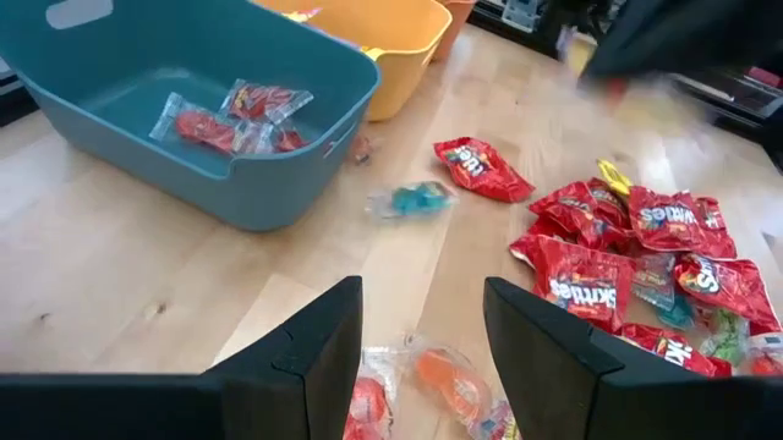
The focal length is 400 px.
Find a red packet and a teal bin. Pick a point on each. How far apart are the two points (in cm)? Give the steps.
Red packet: pixel (482, 172), depth: about 34.0 cm
Teal bin: pixel (102, 67), depth: about 28.7 cm
Difference in the image plane: about 29.8 cm
Depth difference = 34.0 - 28.7 = 5.3 cm
Total distance = sqrt(difference in the image plane^2 + depth difference^2) = sqrt(29.8^2 + 5.3^2) = 30.3 cm
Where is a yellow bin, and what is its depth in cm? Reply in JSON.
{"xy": [398, 26], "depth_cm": 41.9}
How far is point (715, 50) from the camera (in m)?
0.187
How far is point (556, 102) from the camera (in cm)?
50.6
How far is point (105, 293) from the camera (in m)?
0.207
